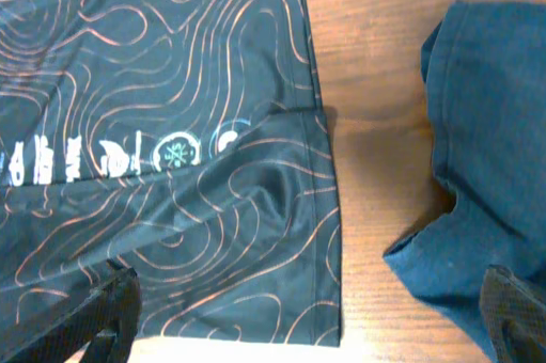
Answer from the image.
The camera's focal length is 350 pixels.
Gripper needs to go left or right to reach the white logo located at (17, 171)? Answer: The white logo located at (17, 171)? left.
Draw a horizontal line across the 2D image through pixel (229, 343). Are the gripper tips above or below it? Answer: In the 2D image, the gripper tips are above pixel (229, 343).
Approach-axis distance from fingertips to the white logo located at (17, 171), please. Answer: Close to 0.21 m.
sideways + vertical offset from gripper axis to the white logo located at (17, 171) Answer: Move 0.26 m to the left and 0.06 m down.
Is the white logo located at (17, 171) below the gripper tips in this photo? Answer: No.
